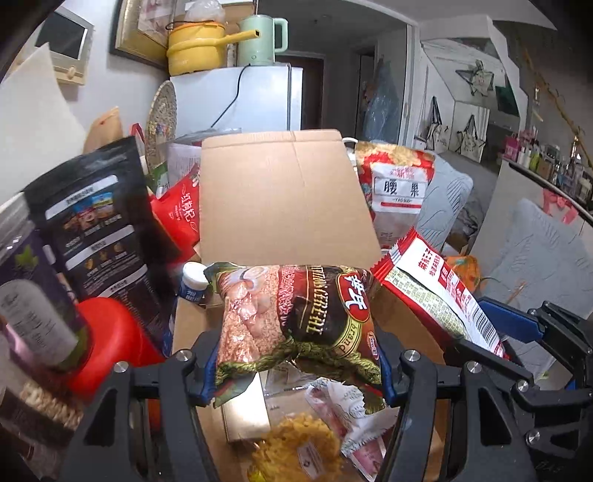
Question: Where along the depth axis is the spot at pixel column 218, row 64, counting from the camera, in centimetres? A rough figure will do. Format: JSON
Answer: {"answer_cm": 60}

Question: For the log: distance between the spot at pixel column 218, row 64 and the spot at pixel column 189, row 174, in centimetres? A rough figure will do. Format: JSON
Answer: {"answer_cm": 60}

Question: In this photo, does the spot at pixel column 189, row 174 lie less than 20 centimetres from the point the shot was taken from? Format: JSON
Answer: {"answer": false}

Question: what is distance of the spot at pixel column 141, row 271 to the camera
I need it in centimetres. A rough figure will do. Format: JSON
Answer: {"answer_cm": 21}

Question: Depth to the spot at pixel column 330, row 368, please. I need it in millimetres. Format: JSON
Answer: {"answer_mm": 76}

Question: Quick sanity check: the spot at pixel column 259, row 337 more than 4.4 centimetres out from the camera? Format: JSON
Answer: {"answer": true}

